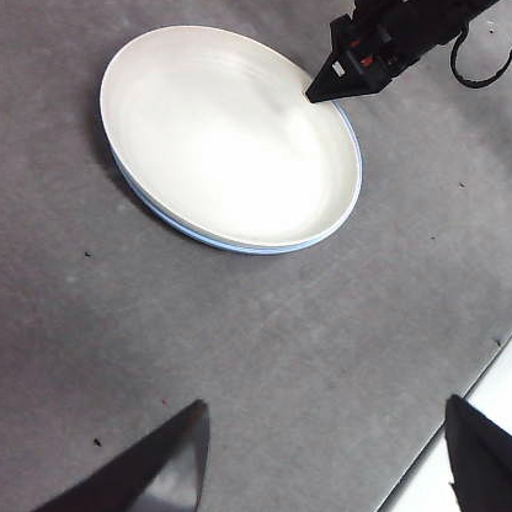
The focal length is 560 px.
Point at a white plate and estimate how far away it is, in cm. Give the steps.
Position in the image: (250, 168)
Endpoints: (130, 42), (325, 237)
Size in pixels = sqrt((325 - 130)**2 + (237 - 42)**2) = 276 px
True size ~ 20.9 cm
Depth = focal length * true size / size in pixels = 560 * 20.9 / 276 = 42.4 cm
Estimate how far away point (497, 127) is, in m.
0.62
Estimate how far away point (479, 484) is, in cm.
9.9
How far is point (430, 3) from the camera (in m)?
0.42
